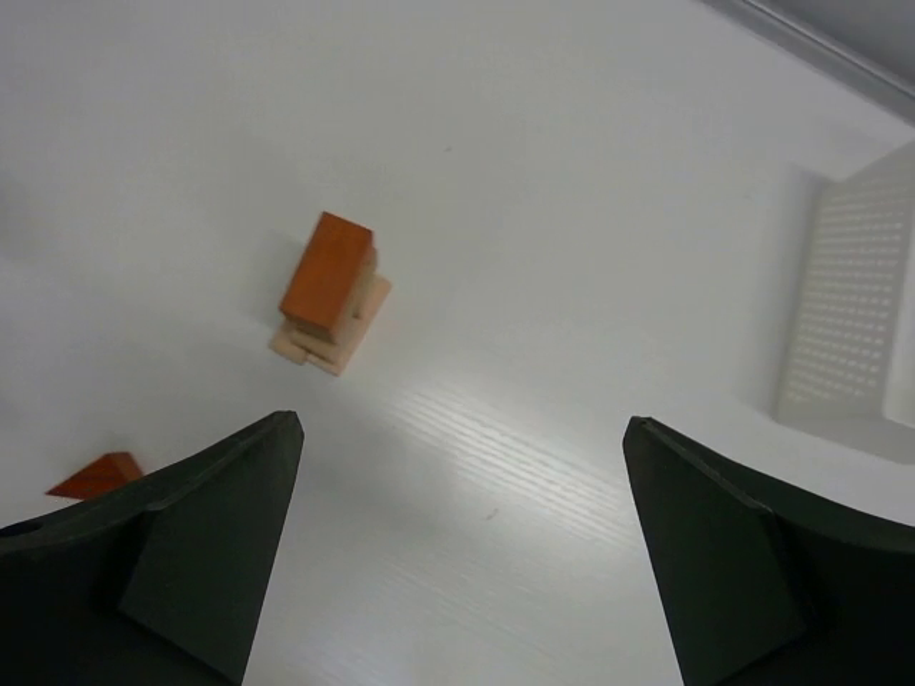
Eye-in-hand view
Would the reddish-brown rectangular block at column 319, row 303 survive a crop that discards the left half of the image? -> no
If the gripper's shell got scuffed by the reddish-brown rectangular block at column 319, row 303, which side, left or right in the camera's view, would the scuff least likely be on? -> right
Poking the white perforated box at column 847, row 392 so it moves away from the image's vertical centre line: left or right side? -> left
